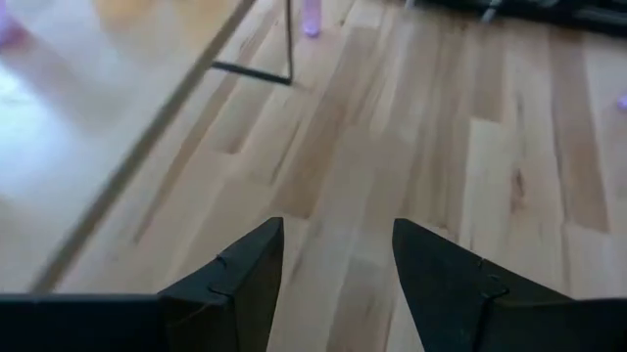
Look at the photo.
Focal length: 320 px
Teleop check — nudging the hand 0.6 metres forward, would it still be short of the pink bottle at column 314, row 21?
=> No.
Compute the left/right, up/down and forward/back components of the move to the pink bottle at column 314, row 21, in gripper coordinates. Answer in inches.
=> Move the gripper 0.5 inches left, 4.2 inches up and 13.8 inches forward.
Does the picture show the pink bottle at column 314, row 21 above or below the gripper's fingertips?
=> The pink bottle at column 314, row 21 appears above the gripper's fingertips in the picture.
